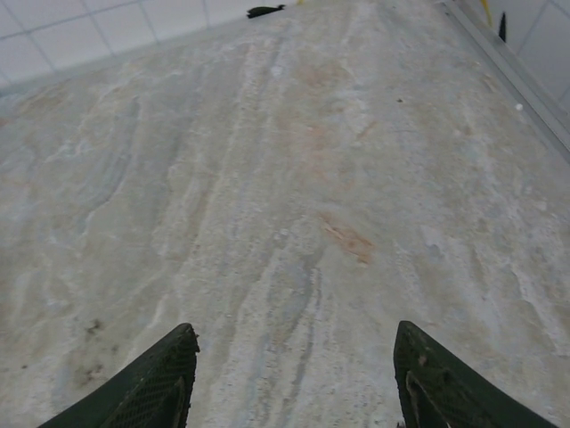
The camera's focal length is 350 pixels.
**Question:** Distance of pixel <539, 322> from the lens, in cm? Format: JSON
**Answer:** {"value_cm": 22.2}

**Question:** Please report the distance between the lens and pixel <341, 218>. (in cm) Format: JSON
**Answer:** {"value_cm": 27.6}

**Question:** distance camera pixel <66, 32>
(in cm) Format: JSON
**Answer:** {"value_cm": 41.9}

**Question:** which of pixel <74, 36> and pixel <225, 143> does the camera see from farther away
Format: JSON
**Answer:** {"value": "pixel <74, 36>"}

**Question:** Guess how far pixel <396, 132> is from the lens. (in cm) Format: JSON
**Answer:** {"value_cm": 30.9}

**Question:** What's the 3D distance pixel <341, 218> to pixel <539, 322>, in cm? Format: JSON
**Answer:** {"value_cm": 14.7}

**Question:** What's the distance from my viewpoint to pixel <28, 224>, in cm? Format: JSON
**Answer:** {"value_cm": 31.5}

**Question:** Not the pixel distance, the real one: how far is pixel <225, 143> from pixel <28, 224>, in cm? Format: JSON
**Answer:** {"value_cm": 19.5}

